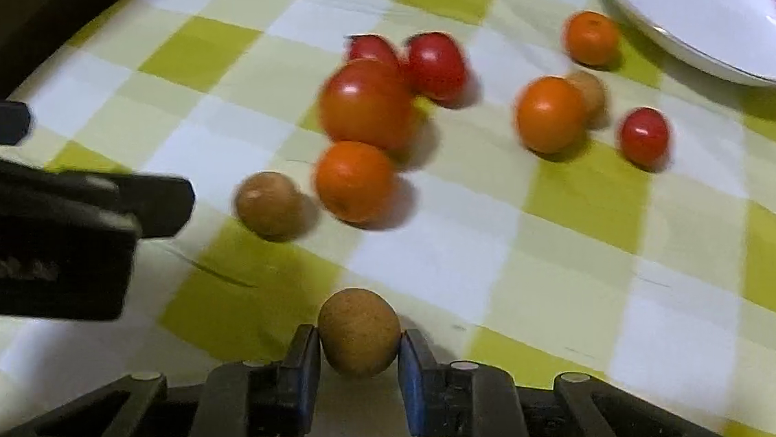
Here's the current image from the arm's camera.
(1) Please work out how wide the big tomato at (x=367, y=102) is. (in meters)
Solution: Around 0.043 meters
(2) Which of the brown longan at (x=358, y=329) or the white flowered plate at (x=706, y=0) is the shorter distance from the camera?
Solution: The brown longan
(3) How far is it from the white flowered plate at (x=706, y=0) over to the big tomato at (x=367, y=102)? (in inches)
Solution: Around 11.3 inches
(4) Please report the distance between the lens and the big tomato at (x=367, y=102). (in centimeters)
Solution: Around 20.4 centimeters
